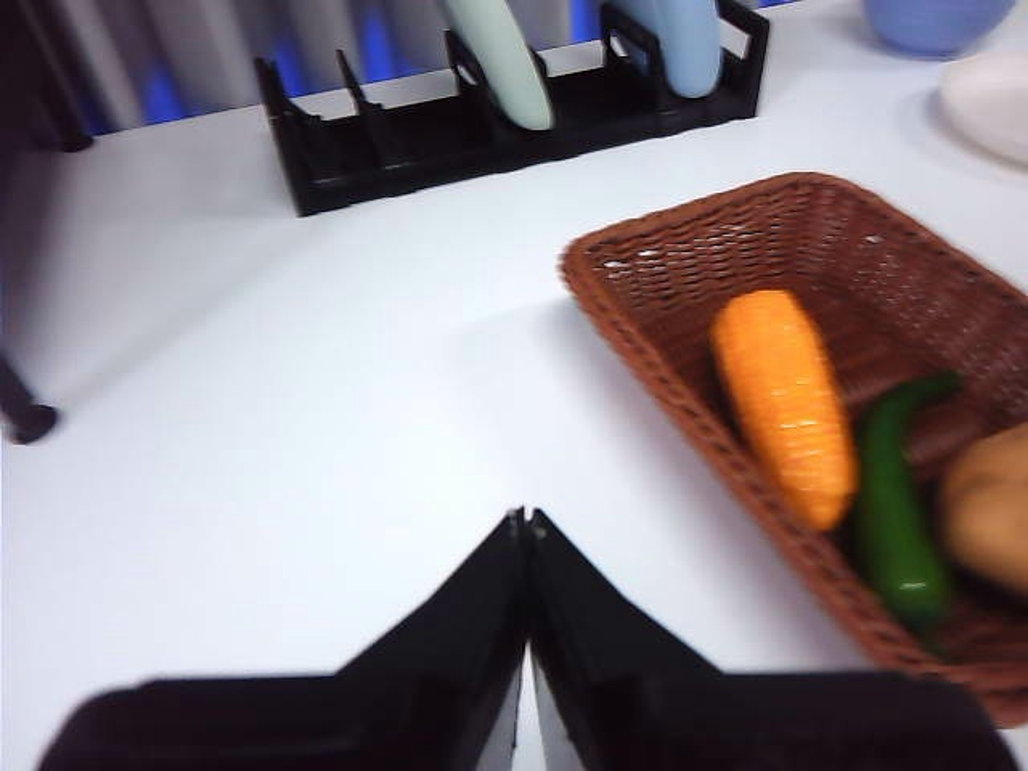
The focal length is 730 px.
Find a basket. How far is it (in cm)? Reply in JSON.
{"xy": [905, 305], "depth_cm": 40.6}
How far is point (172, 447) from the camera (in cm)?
40.5
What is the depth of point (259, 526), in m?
0.365
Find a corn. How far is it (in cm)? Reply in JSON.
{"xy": [768, 346], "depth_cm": 35.0}
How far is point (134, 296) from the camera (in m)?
0.505
